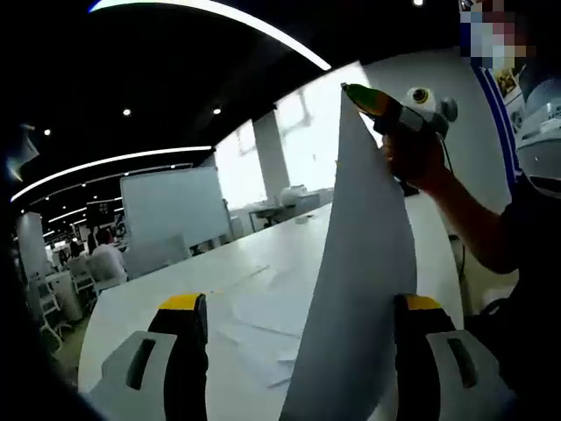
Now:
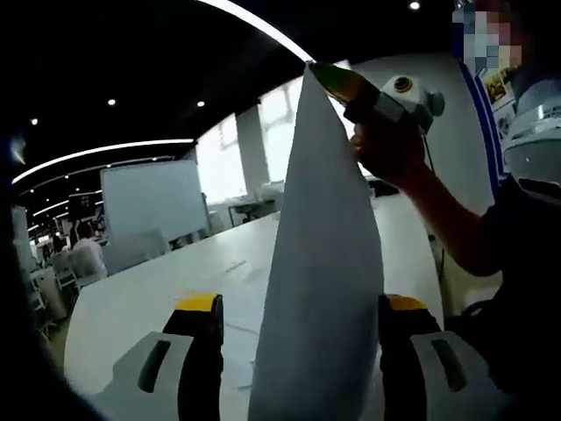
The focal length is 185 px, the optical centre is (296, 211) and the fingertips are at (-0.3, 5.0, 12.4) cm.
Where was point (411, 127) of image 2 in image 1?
[430, 134]
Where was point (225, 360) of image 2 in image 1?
[251, 360]
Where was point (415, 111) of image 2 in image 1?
[433, 120]
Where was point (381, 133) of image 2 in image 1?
[406, 142]
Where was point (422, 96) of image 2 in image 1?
[437, 105]
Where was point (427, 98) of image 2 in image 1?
[442, 107]
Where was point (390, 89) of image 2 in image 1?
[410, 100]
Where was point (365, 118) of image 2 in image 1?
[392, 131]
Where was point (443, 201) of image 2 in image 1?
[463, 200]
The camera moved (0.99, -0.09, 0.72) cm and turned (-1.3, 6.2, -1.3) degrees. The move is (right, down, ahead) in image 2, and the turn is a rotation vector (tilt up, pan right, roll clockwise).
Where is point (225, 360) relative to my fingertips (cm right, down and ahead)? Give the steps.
In image 1: (251, 360)
Lens distortion: too large to triangulate
Depth by eye ≈ 19.3 cm
Right of the camera ≈ -10.7 cm
Down from the camera ≈ 22.4 cm
Offset = (right, down, depth) - fingertips = (-10.7, 22.4, 19.3) - (-0.3, 5.0, 12.4) = (-10.4, 17.4, 6.9) cm
Between the fingers? no
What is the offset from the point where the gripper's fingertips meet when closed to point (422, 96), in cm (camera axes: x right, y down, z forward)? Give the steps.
In image 1: (437, 105)
Lens distortion: too large to triangulate
Depth by eye ≈ 15.4 cm
Right of the camera ≈ 15.4 cm
Down from the camera ≈ -14.2 cm
Offset = (right, down, depth) - fingertips = (15.4, -14.2, 15.4) - (-0.3, 5.0, 12.4) = (15.7, -19.2, 3.0) cm
Between the fingers? no
